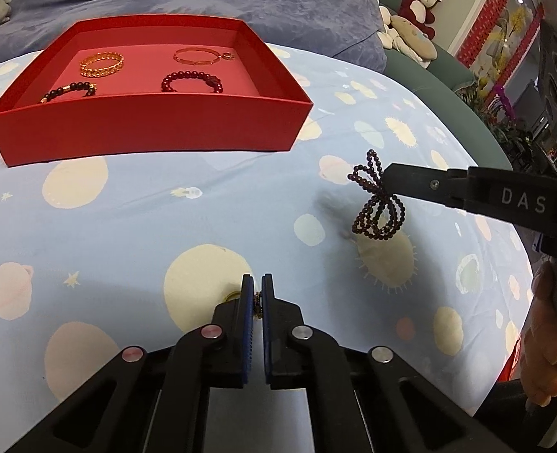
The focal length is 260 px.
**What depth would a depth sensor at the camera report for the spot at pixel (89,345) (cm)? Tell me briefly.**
9.0 cm or so.

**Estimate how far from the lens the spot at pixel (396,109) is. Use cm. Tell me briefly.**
Estimated at 38.9 cm.

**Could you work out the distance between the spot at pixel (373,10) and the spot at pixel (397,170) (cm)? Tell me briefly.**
About 141.7 cm, straight-line.

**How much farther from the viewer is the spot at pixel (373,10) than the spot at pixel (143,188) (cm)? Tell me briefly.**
It's 78.4 cm deeper.

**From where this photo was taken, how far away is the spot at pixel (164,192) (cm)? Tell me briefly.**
Around 15.1 cm.

